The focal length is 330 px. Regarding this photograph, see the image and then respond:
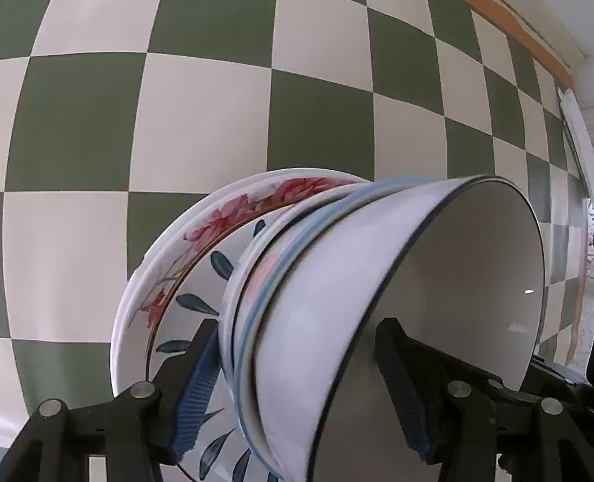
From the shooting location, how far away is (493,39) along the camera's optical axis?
284 millimetres

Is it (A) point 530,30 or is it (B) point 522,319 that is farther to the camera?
(A) point 530,30

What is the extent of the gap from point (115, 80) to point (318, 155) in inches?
5.07

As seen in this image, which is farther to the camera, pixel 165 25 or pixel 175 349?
pixel 165 25

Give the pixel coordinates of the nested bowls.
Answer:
(351, 330)

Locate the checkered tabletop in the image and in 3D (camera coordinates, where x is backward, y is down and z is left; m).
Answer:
(80, 114), at (-0.140, -0.067, 0.116)

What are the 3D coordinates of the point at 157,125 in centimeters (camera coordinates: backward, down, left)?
(-15.9, -6.2, 7.5)

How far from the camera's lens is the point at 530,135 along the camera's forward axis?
1.022 feet

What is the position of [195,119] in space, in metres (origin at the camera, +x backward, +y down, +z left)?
(-0.166, -0.066, 0.056)

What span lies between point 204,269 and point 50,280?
0.09 meters

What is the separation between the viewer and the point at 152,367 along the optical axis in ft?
0.40

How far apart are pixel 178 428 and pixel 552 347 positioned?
516 millimetres

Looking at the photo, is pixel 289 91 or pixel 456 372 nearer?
pixel 456 372

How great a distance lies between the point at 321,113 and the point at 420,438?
0.18 metres

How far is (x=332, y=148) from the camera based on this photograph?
0.660 feet

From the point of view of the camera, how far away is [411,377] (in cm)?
8.0

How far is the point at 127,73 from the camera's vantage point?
0.489ft

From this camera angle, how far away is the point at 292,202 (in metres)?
0.15

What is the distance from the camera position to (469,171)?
0.26 meters
